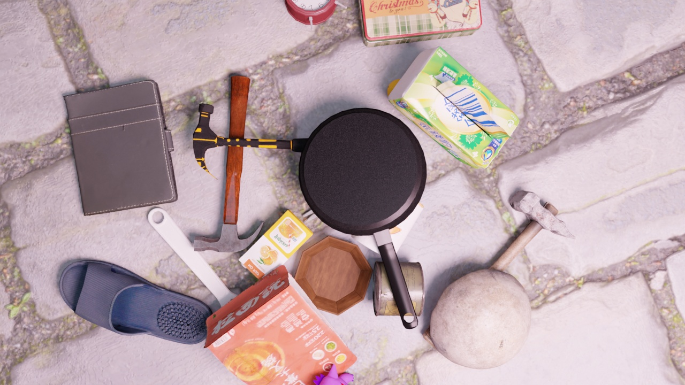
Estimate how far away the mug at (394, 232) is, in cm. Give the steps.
Edge pixels: (354, 239), (423, 205)
Real size across the view ~ 12.8 cm
Apparent size = sqrt((423 - 354)**2 + (239 - 205)**2) = 77 px
Focal length ~ 490 px
Distance = focal length * real size / apparent size = 490 * 12.8 / 77 = 81.5 cm
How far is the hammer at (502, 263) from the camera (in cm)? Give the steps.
Edge pixels: (422, 335), (564, 223)
Real size across the view ~ 31.2 cm
Apparent size = sqrt((564 - 422)**2 + (335 - 223)**2) = 181 px
Distance = focal length * real size / apparent size = 490 * 31.2 / 181 = 84.5 cm
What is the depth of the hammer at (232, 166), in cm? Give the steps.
Edge pixels: (249, 78), (209, 251)
Real size across the view ~ 30.1 cm
Apparent size = sqrt((249 - 209)**2 + (251 - 78)**2) = 178 px
Distance = focal length * real size / apparent size = 490 * 30.1 / 178 = 82.9 cm
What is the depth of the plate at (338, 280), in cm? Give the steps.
Edge pixels: (314, 243), (353, 305)
Real size across the view ~ 12.6 cm
Apparent size = sqrt((353 - 314)**2 + (305 - 243)**2) = 73 px
Distance = focal length * real size / apparent size = 490 * 12.6 / 73 = 84.6 cm
